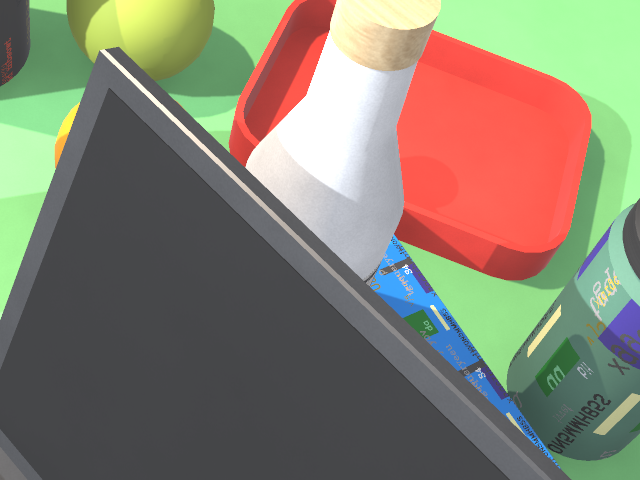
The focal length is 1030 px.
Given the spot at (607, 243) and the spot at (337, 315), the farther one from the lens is the spot at (607, 243).
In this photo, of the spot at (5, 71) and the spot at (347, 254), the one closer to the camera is the spot at (347, 254).
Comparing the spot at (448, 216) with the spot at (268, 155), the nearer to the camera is the spot at (268, 155).
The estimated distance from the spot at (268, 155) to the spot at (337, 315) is 8.4 centimetres.
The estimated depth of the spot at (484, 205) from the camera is 56.9 centimetres.
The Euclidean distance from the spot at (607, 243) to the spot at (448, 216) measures 15.4 centimetres.
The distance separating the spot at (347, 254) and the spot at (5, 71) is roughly 26.5 centimetres.
